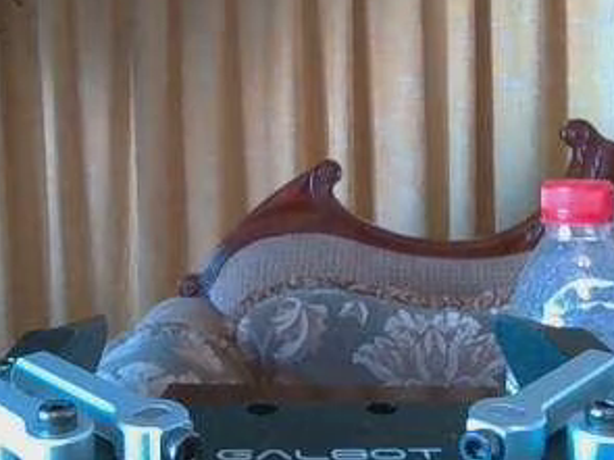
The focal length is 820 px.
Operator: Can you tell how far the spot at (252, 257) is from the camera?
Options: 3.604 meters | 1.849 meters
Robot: 1.849 meters
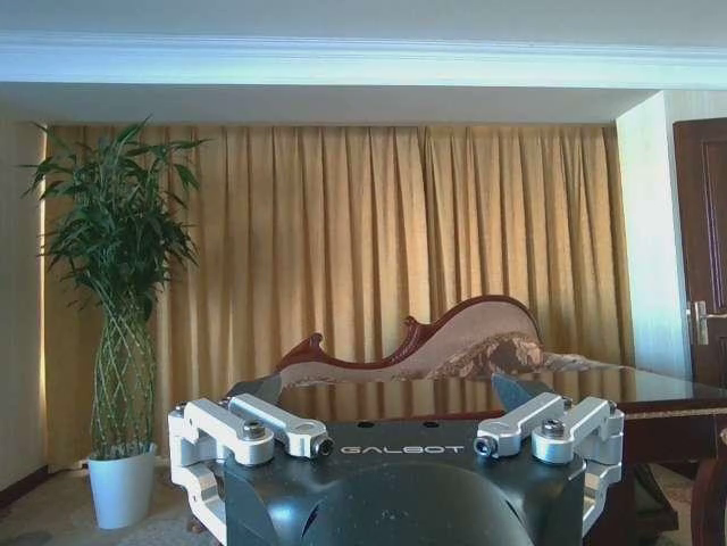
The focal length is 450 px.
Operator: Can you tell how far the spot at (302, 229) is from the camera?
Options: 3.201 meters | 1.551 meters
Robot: 3.201 meters
